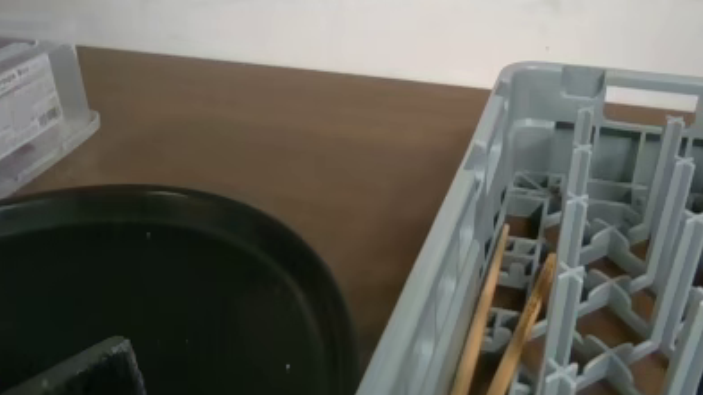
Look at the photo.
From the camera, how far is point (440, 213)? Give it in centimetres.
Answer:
Approximately 25.1 centimetres.
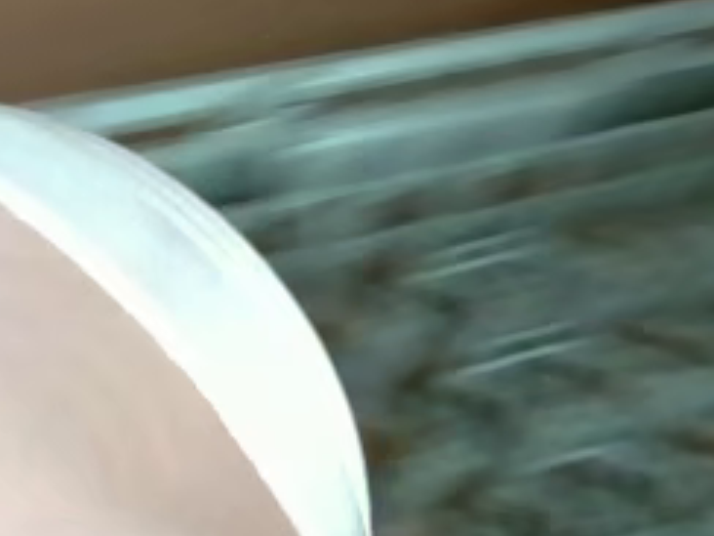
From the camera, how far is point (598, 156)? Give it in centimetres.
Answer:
Approximately 45.9 centimetres.
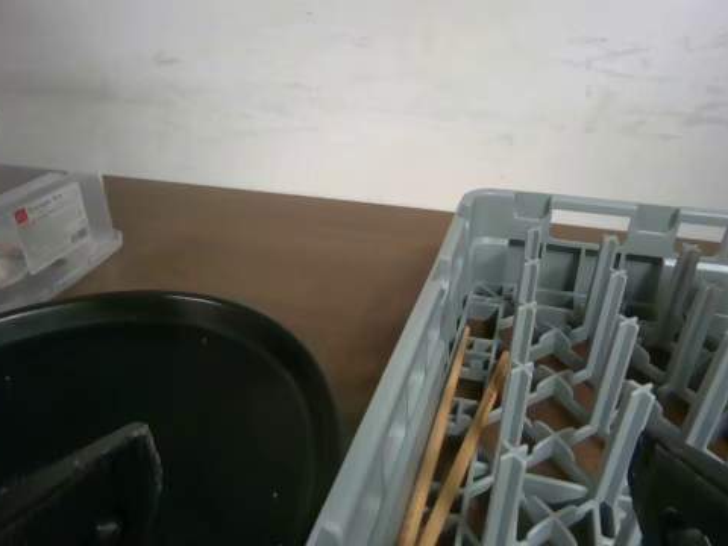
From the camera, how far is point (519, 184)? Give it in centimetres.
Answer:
Approximately 59.3 centimetres.
